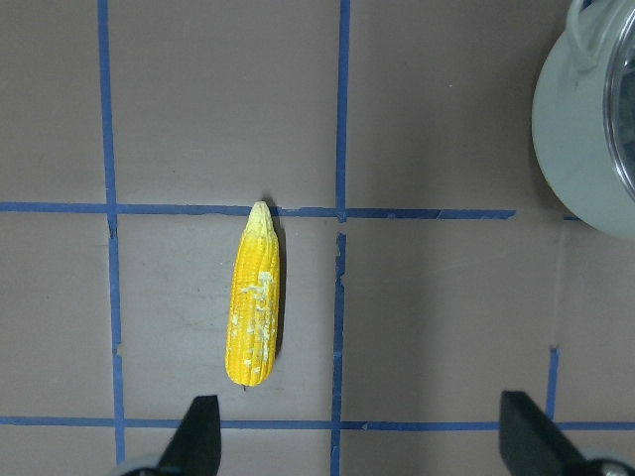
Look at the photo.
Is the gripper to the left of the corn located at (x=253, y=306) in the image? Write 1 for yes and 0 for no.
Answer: 0
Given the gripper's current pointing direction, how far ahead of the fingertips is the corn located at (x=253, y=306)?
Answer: 28.2 cm
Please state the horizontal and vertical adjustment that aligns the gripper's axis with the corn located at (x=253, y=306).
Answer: left: 7.9 cm; down: 4.0 cm
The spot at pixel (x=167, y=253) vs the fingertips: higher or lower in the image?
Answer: higher
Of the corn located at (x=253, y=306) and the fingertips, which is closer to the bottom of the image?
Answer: the fingertips
